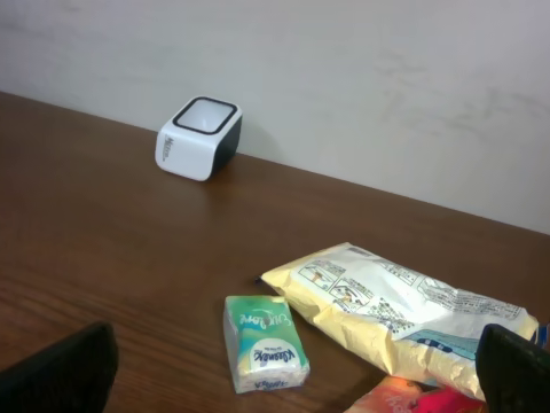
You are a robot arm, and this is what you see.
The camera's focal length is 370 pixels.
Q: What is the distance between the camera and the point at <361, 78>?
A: 54.4 cm
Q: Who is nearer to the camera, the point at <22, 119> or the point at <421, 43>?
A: The point at <421, 43>
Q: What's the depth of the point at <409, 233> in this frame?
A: 50.4 cm
